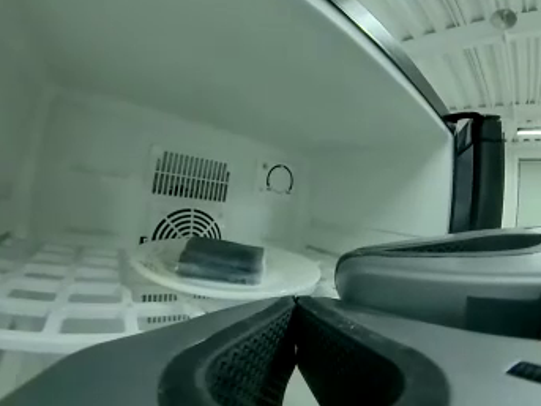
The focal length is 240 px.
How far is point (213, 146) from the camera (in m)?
0.276
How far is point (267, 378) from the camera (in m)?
0.081
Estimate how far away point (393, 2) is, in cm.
243.4
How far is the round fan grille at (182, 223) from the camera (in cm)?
28.0
